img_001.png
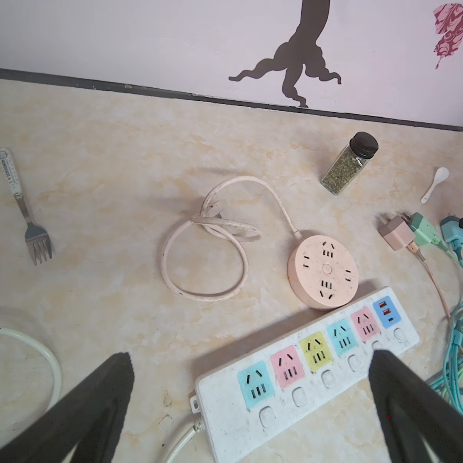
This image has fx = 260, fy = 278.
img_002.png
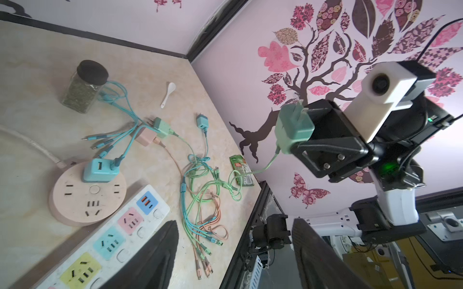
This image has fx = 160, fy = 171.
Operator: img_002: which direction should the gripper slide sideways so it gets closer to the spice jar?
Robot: left
